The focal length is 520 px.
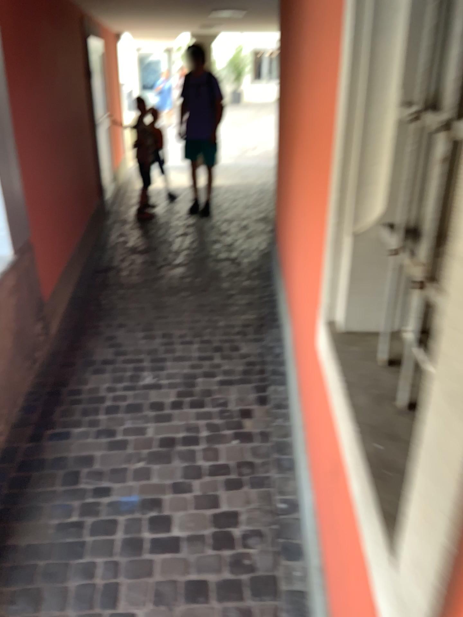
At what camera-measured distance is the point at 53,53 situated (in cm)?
362

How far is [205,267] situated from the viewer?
4344 millimetres

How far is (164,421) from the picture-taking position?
7.93 feet

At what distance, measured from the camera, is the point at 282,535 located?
5.94 feet

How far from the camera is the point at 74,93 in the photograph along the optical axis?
181 inches

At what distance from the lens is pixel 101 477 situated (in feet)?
6.82

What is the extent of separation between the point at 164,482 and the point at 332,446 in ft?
3.10

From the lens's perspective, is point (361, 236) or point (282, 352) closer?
point (361, 236)

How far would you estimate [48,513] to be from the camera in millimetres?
1916

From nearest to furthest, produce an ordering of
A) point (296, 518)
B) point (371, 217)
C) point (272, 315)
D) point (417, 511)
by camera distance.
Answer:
point (417, 511) < point (371, 217) < point (296, 518) < point (272, 315)

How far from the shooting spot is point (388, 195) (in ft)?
3.83

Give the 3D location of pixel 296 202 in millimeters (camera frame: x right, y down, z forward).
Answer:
(343, -516, 2699)

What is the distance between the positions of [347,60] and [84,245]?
12.5ft

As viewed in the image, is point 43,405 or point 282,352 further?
point 282,352

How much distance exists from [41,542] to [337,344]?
128 centimetres

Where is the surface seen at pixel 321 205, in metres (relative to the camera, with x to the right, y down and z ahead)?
(0.29, -0.31, 1.66)

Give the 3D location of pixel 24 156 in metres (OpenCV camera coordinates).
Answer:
(-1.11, -0.78, 2.79)

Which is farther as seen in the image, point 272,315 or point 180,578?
point 272,315

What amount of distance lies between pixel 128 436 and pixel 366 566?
1607 mm

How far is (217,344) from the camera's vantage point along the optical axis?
3.10 metres

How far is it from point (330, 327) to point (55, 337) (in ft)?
7.33

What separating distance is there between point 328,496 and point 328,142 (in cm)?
95

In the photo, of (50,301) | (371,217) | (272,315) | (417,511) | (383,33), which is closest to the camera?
(417,511)
